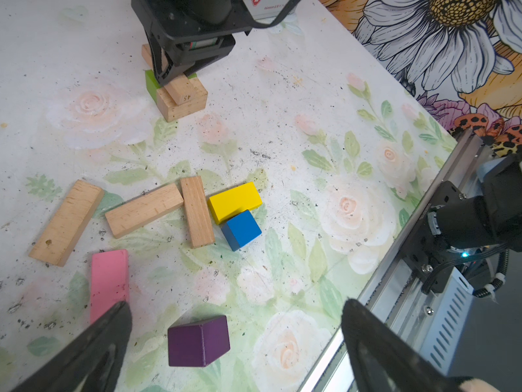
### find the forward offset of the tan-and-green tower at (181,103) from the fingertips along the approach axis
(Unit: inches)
9.0

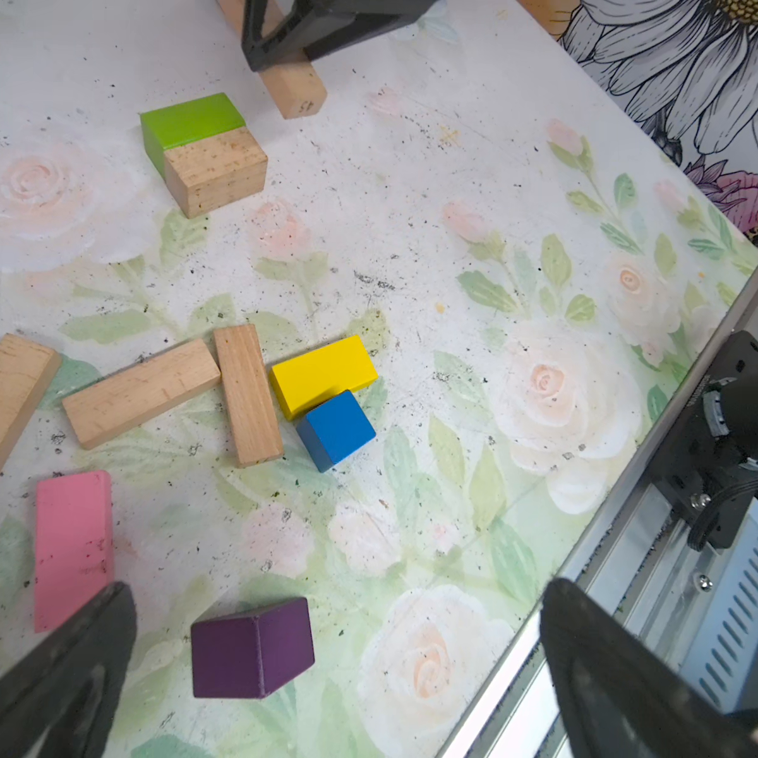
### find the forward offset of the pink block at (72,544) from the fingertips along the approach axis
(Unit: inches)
3.1

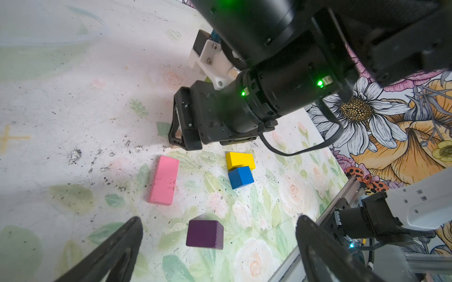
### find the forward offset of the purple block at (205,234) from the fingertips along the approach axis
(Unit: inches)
2.8

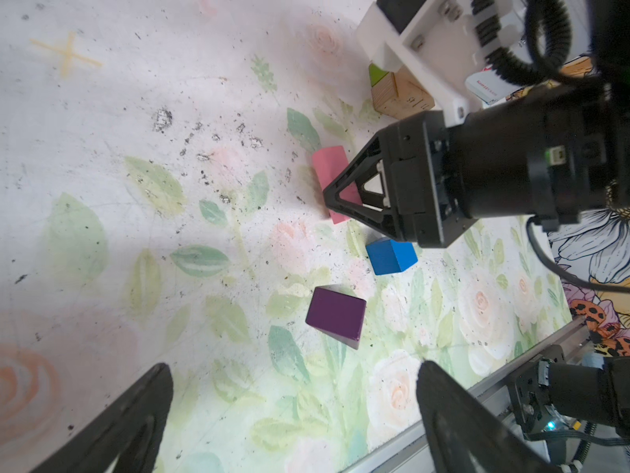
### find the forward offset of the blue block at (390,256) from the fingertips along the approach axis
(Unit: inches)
5.6

